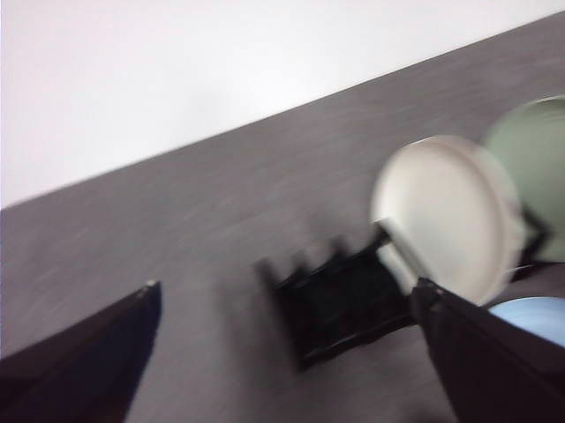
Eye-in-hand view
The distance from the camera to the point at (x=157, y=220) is 68.7 cm.
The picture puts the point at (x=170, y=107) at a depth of 75.7 cm.
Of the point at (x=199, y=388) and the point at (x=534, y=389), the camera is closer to the point at (x=534, y=389).
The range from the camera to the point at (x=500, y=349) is 8.8 cm.
